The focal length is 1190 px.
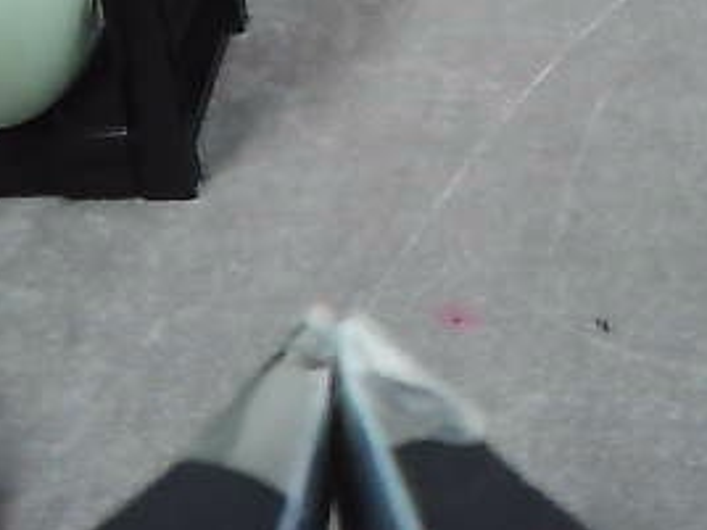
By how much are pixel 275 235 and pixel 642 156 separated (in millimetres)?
114

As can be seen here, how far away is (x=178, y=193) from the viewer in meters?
0.37

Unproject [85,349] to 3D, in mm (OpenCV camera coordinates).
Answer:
(-71, 22, 320)

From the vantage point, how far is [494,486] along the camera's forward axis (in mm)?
95

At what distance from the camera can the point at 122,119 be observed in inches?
14.13

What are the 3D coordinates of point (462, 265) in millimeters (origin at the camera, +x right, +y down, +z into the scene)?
(30, 0, 331)

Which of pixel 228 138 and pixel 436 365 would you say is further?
pixel 228 138

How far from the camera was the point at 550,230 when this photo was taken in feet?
1.12

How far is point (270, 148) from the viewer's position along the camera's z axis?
1.259ft

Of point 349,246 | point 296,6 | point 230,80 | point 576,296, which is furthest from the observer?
point 296,6

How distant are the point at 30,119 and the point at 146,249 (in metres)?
0.05

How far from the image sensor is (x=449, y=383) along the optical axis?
0.30 m

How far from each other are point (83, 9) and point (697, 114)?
193mm

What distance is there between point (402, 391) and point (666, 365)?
7.78 inches

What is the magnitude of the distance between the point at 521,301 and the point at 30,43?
0.15 m

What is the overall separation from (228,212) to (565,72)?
0.13 meters

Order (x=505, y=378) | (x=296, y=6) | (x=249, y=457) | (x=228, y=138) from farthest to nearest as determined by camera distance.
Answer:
(x=296, y=6)
(x=228, y=138)
(x=505, y=378)
(x=249, y=457)

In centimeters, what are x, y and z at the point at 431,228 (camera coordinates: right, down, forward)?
(2.3, -1.1, 34.5)

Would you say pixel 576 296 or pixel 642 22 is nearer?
pixel 576 296

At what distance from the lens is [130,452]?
11.47 inches

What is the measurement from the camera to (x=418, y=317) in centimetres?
31.7

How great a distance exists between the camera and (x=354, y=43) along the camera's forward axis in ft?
1.42

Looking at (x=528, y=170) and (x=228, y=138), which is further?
(x=228, y=138)
